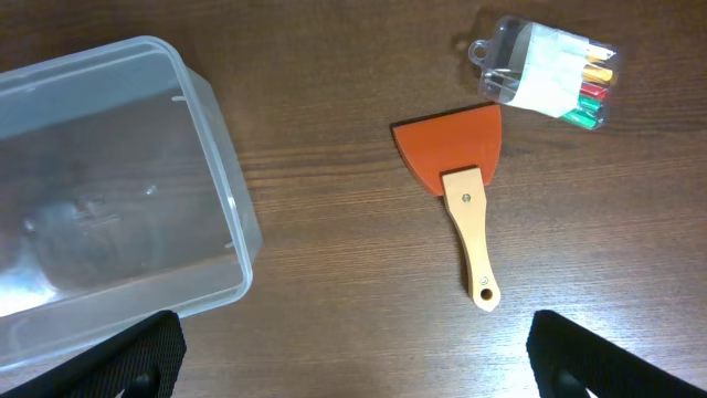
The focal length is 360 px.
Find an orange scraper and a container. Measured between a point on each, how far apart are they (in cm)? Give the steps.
Orange scraper: pixel (450, 143), depth ≈ 32.7 cm
Container: pixel (548, 67), depth ≈ 29.6 cm
Difference in the image plane ≈ 9.4 cm
Depth difference = 32.7 - 29.6 = 3.1 cm
Total distance = √(difference in the image plane² + depth difference²) = √(9.4² + 3.1²) = 9.9 cm
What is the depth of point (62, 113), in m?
0.355
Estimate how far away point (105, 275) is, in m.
0.359
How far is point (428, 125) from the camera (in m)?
0.330
